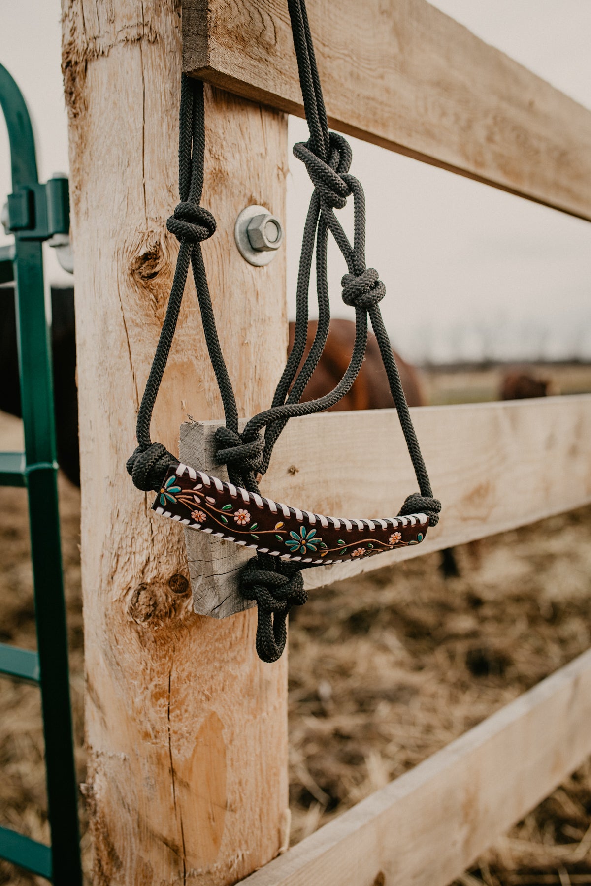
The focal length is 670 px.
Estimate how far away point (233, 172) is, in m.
0.605
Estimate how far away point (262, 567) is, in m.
0.564
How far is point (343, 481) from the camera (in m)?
0.671
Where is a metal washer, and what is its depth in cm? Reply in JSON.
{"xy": [245, 240], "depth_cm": 61.4}
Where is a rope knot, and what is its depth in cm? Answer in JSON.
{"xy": [272, 601], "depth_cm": 54.9}
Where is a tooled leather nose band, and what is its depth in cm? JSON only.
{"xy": [278, 520], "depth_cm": 51.0}
